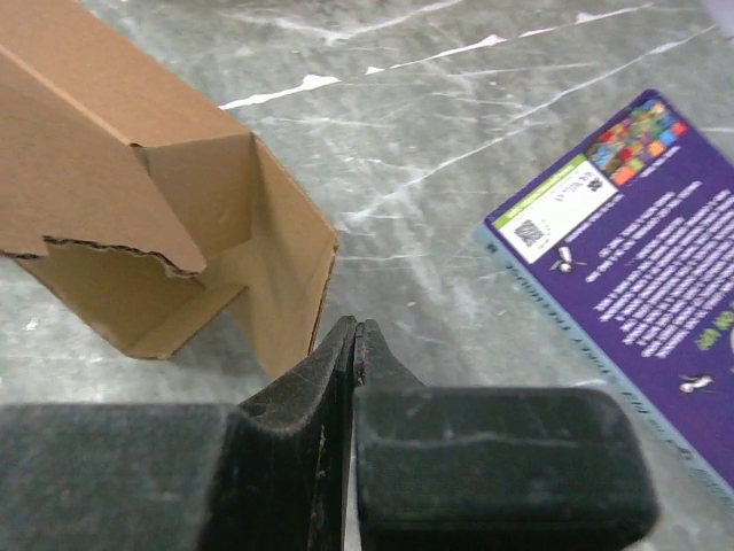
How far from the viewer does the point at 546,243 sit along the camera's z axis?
8.97 inches

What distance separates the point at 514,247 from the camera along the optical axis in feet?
0.744

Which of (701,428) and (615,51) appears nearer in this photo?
(701,428)

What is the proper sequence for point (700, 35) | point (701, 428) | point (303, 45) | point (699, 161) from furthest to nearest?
point (700, 35) → point (303, 45) → point (699, 161) → point (701, 428)

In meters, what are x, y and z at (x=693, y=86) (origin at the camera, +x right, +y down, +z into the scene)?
(0.211, -0.123, 0.296)

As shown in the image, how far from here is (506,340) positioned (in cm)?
23.0

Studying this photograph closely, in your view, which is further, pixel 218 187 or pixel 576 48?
pixel 576 48

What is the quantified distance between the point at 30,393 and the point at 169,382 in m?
0.062

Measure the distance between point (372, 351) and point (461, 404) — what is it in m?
0.071

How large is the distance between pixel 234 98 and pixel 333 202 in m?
0.090

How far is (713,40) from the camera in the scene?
0.311m

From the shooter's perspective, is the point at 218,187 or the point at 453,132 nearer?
the point at 218,187

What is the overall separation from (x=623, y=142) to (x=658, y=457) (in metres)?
0.164

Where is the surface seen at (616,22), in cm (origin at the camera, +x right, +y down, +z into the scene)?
(16.7, -17.4, 31.0)

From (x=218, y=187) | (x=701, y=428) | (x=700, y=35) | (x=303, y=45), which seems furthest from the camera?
(x=700, y=35)

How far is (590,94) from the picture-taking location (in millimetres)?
287

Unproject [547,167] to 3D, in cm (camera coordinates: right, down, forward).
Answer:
(10.2, -6.2, 26.6)

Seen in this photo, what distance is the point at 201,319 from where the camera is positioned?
185mm

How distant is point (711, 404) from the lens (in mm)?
208

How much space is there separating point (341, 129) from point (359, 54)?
58 millimetres

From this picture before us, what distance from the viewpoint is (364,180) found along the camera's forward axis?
0.254 metres

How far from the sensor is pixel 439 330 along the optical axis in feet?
0.753

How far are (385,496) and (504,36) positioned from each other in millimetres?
326
